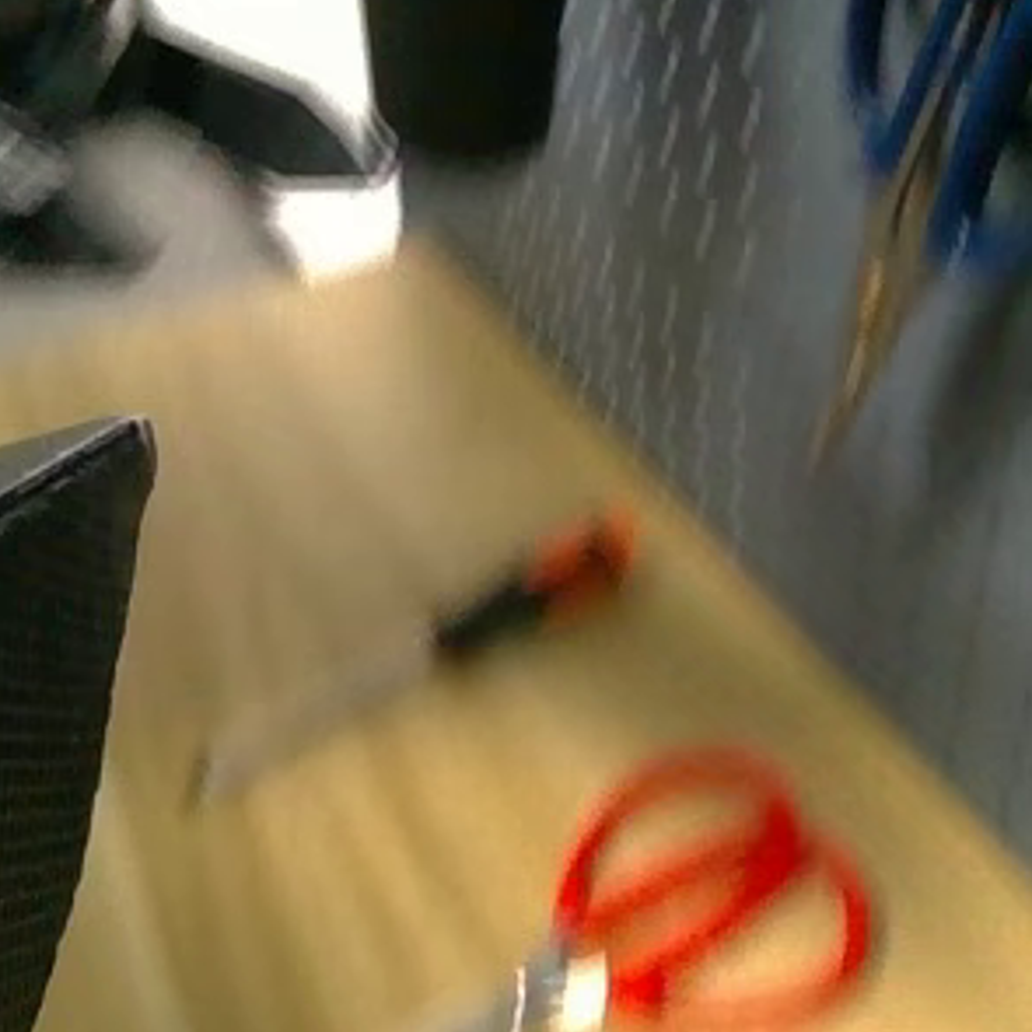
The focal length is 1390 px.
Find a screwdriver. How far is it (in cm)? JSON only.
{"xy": [578, 568], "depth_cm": 49.8}
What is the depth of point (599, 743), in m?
0.447
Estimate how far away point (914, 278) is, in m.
0.341
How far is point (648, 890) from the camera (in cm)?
39.9
